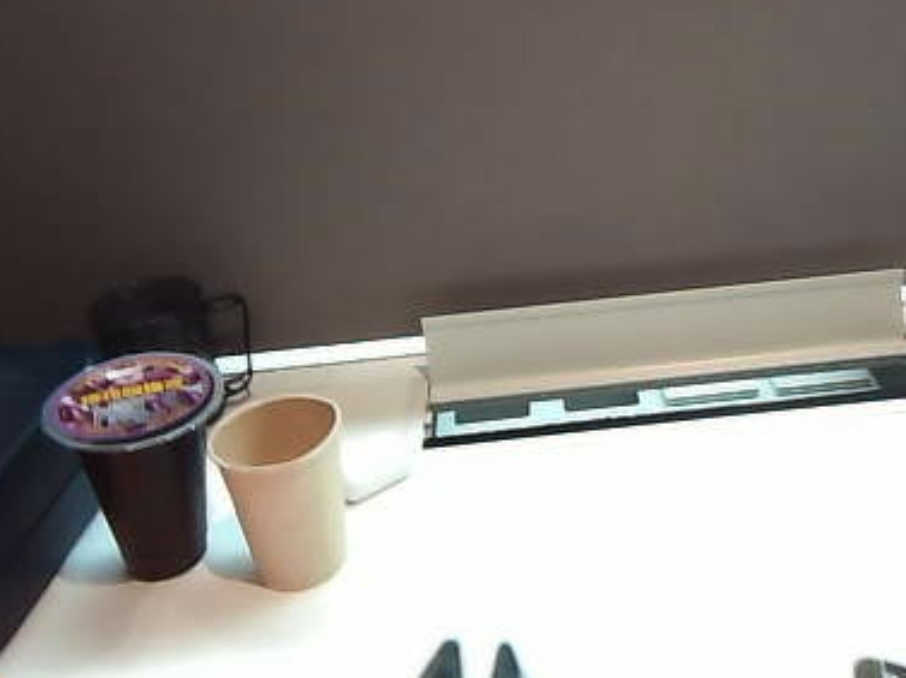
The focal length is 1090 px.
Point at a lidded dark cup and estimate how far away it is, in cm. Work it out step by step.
Position in the image: (142, 460)
Edges: (106, 359), (206, 526)
Apparent span = sqrt((206 - 106)^2 + (526 - 359)^2) = 195 px
True span: about 11.4 cm
Distance from the camera = focal length * true span / apparent span = 1090 * 11.4 / 195 = 63.7 cm
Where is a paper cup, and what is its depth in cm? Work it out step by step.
Position in the image: (282, 489)
Edges: (273, 398), (281, 590)
Apparent span = sqrt((281 - 273)^2 + (590 - 398)^2) = 192 px
True span: about 10.9 cm
Distance from the camera = focal length * true span / apparent span = 1090 * 10.9 / 192 = 61.9 cm
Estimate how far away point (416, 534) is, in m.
0.667
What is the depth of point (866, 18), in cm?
77.5
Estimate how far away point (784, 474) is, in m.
0.692
